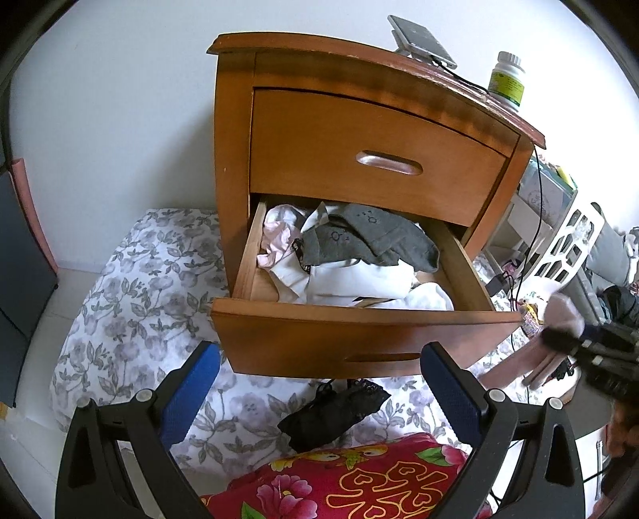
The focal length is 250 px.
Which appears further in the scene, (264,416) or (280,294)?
(264,416)

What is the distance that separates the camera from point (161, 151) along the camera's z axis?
0.579 m

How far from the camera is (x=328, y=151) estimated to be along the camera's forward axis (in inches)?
11.21

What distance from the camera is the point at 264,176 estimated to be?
307 mm

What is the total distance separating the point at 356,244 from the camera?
0.992ft

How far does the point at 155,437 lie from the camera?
0.154 feet

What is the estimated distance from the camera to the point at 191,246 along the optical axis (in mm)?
604

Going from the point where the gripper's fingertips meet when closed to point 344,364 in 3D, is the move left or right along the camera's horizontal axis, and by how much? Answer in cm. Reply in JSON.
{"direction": "right", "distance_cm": 3.1}

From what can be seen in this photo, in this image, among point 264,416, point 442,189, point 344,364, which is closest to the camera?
point 344,364

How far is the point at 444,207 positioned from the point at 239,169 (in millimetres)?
313

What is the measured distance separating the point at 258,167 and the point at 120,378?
0.467 metres

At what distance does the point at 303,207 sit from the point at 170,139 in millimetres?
528

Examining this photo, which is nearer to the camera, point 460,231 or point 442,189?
point 442,189

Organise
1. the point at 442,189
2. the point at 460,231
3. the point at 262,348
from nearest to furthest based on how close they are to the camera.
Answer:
the point at 262,348, the point at 442,189, the point at 460,231

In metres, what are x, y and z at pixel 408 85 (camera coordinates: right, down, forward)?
(0.106, -0.224, 0.211)

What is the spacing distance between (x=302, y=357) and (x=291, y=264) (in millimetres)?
125

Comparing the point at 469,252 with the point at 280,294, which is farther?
the point at 469,252

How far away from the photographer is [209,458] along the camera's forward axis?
0.289m

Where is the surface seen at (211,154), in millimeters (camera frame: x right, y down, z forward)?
(-314, -355, 613)

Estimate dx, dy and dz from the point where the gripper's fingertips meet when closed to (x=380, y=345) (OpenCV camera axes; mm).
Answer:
(65, 39, 114)

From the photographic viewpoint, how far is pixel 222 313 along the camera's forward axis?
0.195 meters

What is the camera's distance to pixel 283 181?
0.314 m

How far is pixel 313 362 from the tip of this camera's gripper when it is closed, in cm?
15.4

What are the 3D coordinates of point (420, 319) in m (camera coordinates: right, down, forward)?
(0.099, 0.044, 0.221)

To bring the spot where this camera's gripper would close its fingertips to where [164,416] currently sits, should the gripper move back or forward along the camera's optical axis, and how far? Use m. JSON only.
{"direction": "back", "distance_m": 0.072}

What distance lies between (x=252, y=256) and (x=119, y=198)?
2.642 ft

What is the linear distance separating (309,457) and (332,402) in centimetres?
11.8
